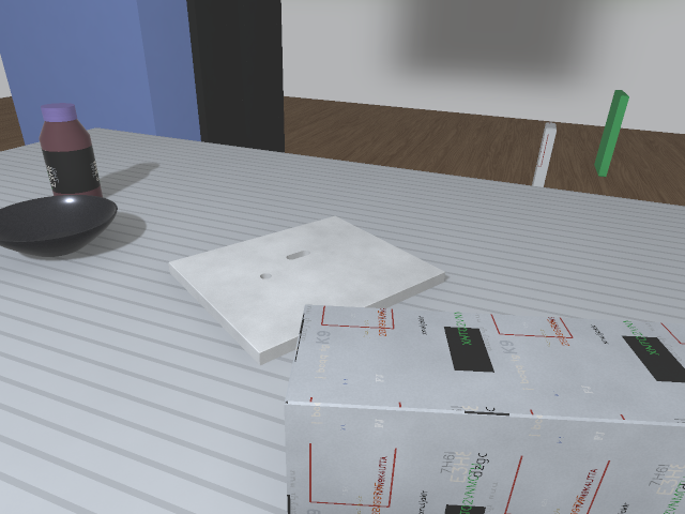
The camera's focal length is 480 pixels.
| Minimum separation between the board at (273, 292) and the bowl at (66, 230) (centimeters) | 6.9 |
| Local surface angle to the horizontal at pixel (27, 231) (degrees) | 38 |
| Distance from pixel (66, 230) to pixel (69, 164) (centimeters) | 8.3 |
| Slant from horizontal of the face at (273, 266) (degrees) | 0 |
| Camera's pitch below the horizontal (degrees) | 27 |
